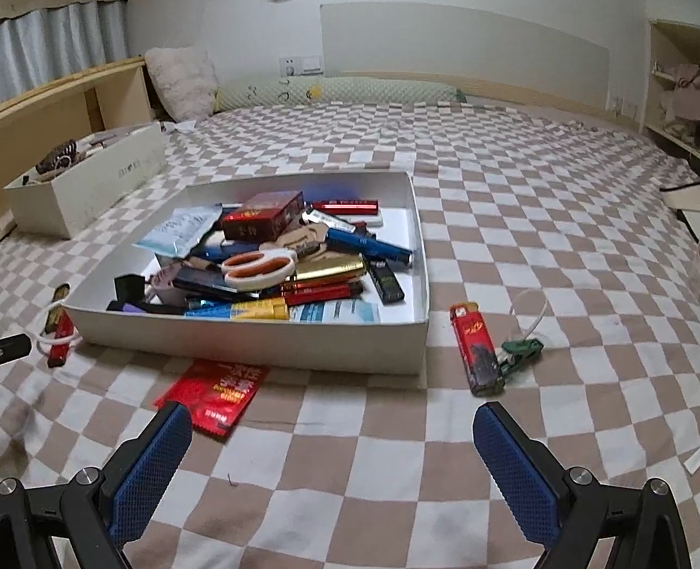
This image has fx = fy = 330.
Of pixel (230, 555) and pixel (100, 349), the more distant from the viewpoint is pixel (100, 349).
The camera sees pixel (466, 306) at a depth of 249 mm.
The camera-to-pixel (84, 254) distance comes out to 376 mm.
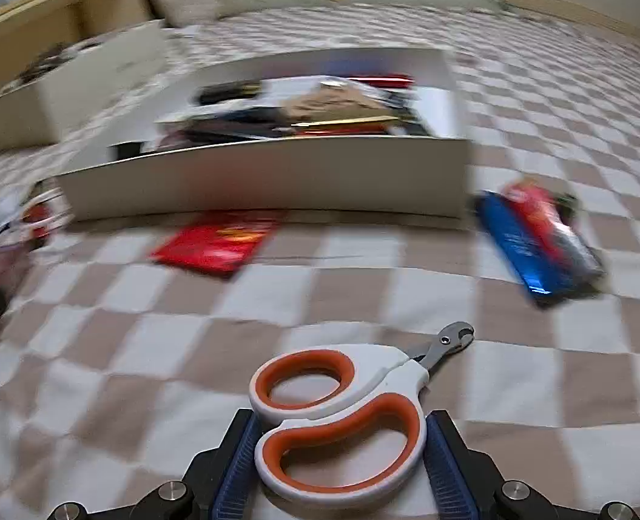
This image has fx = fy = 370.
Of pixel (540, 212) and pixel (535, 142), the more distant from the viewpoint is pixel (535, 142).
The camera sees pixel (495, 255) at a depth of 177 mm.
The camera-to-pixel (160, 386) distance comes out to 138 mm.
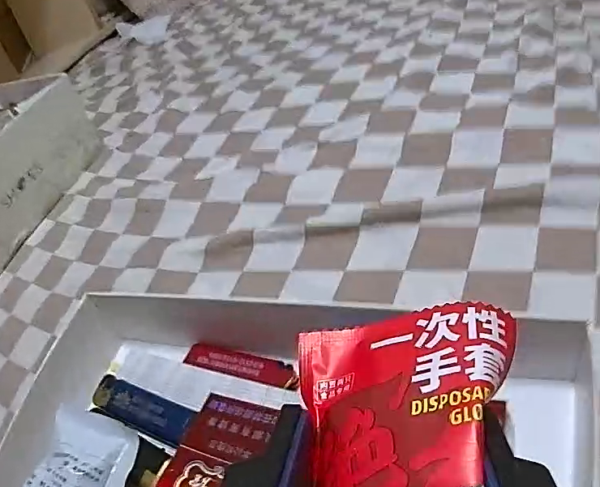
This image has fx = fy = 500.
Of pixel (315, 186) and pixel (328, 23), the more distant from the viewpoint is pixel (328, 23).
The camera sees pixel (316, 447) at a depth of 113 mm.
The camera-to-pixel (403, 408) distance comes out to 107 mm.
